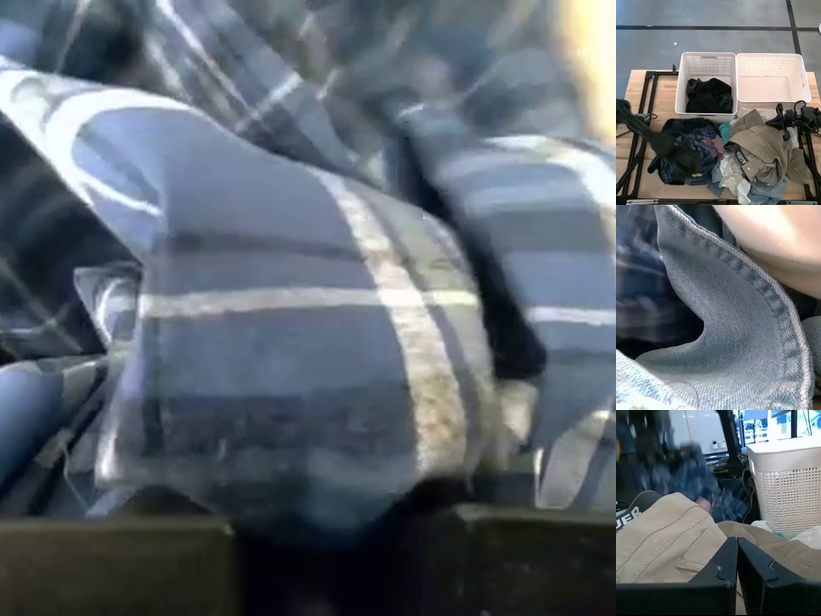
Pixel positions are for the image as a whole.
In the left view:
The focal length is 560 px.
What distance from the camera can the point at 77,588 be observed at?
3.3 centimetres

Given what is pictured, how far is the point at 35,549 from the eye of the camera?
32 millimetres

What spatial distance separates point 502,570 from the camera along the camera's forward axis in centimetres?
3.8

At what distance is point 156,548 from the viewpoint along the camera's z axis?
0.033m

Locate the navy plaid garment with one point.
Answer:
[303, 463]

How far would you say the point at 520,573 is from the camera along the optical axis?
0.038m

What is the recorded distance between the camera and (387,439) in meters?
0.069

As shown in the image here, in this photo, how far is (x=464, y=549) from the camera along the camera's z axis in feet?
0.133

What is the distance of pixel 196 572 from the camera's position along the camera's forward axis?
3.4 cm
